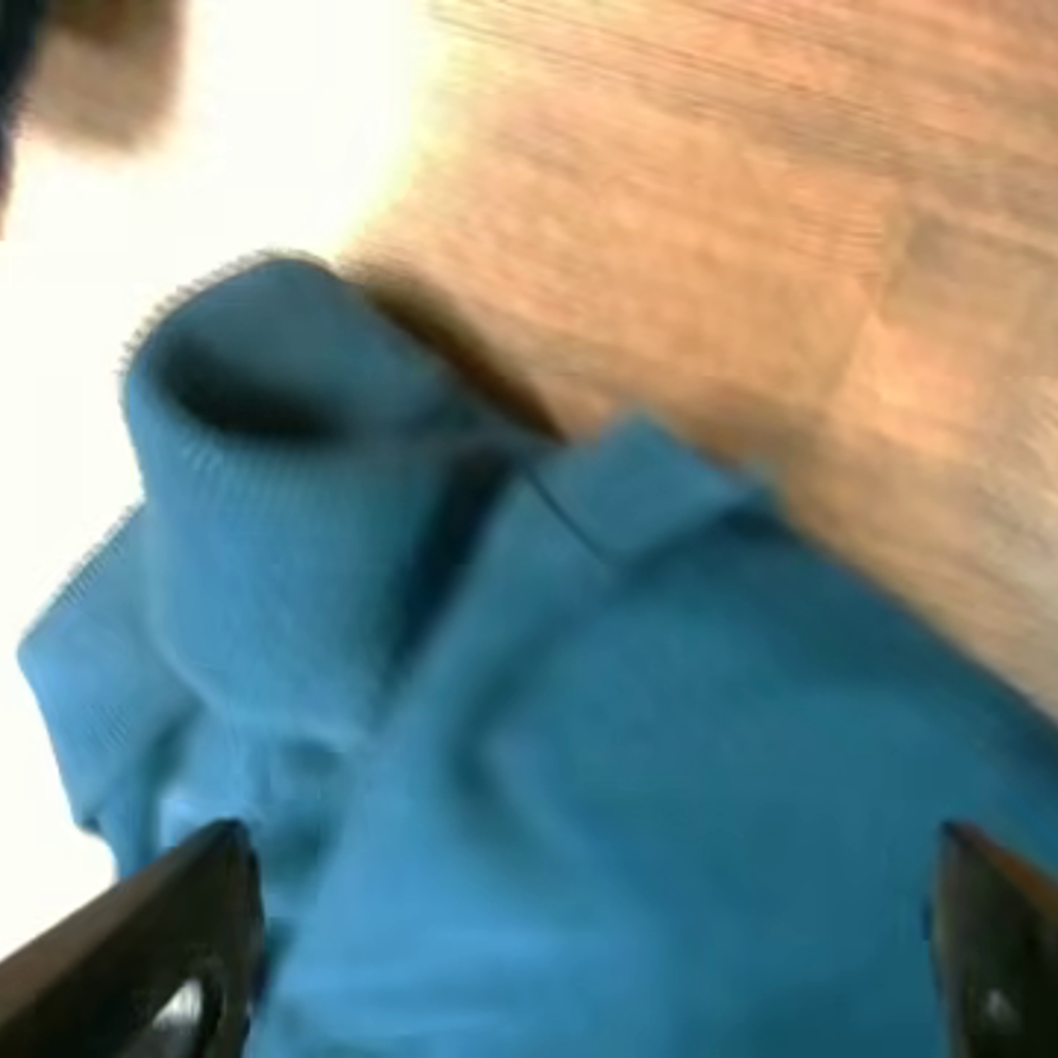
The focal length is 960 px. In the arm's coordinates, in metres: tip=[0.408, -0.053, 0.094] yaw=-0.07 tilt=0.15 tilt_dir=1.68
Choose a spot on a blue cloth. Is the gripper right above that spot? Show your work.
Blue cloth: pixel (595, 750)
Where the gripper would land: (609, 595)
Gap right in the image ~ -0.002 m
Gap up in the image ~ -0.029 m
Image right, in the arm's axes = (cos(yaw), sin(yaw)) = (cos(-0.07), sin(-0.07)) = (0.998, -0.070)
Image up, in the arm's axes = (-sin(yaw), cos(yaw)) = (0.070, 0.998)
Move = gap right * image right + gap up * image up = -0.002 * (0.998, -0.070) + (-0.029) * (0.070, 0.998) = (-0.004, -0.029) m
Goal = tip + move = (0.408, -0.053) + (-0.004, -0.029) = (0.404, -0.082) m
Length of the move = sqrt((-0.004)**2 + (-0.029)**2) = 0.029 m
Lined up (within 0.02 m)? 0.029 >= 0.02, so no
